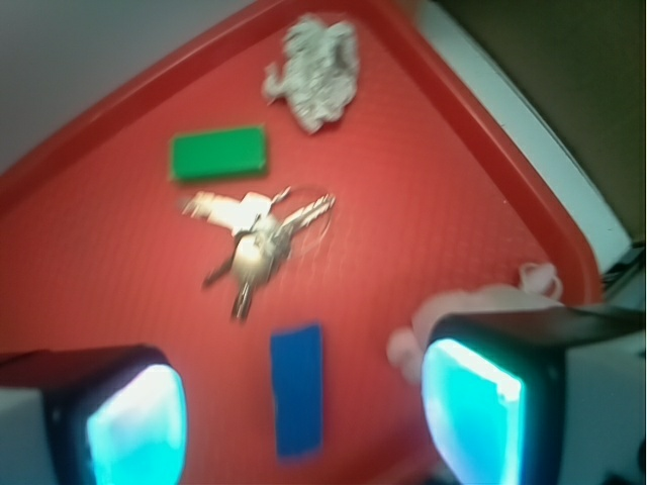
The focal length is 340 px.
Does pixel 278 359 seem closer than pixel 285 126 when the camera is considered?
Yes

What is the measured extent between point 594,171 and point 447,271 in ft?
0.399

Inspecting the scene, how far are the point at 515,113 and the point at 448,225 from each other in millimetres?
96

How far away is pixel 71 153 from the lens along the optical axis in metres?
0.217

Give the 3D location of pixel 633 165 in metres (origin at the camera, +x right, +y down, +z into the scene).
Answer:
(0.190, -0.048, 0.174)

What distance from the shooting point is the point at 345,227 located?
202 millimetres

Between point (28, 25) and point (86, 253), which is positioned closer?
point (28, 25)

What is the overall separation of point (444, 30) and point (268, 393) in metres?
0.269

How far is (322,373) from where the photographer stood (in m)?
0.190

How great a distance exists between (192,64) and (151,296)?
0.511 feet

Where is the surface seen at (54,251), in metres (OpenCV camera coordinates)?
(-0.170, 0.002, 0.213)

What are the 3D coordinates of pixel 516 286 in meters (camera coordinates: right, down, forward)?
(0.121, 0.023, 0.189)

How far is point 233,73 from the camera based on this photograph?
22.4 centimetres

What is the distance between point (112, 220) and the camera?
21.3cm

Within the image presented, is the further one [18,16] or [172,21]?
[172,21]

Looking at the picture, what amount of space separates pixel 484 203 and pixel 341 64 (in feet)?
0.398

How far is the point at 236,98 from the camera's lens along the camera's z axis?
220mm

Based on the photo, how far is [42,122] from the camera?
0.664 feet

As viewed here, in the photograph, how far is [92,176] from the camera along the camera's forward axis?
0.719 feet

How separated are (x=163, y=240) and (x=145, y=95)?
100mm

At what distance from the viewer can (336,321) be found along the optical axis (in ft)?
0.636
